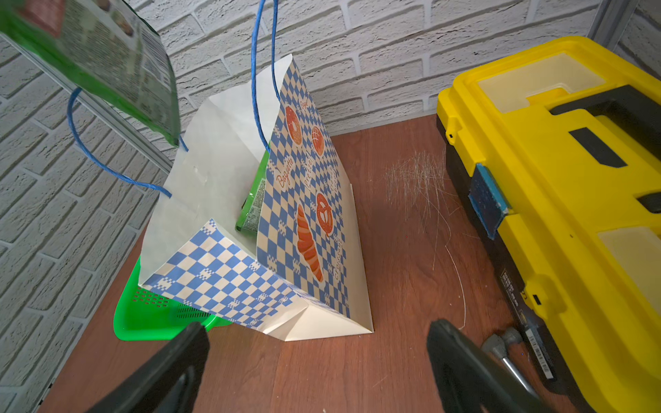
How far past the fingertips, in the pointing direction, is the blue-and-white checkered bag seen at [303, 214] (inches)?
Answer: 6
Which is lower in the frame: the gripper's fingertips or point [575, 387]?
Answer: point [575, 387]
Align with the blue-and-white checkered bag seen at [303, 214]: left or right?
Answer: left
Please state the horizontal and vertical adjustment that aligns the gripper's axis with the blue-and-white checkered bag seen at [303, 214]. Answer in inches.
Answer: 1 left and 1 down
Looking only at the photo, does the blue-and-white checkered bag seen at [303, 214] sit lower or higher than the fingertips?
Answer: higher
